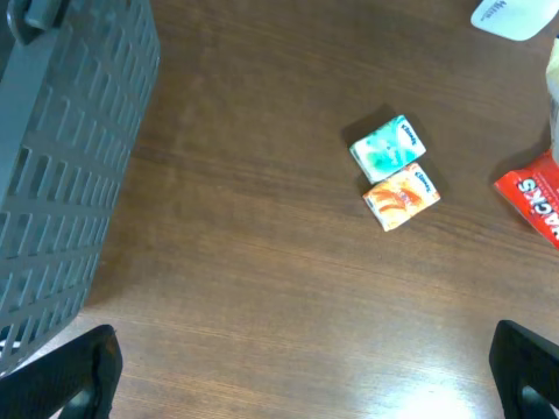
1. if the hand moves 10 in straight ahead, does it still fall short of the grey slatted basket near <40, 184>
No.
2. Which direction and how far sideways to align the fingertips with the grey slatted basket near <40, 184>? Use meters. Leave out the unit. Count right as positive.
-0.159
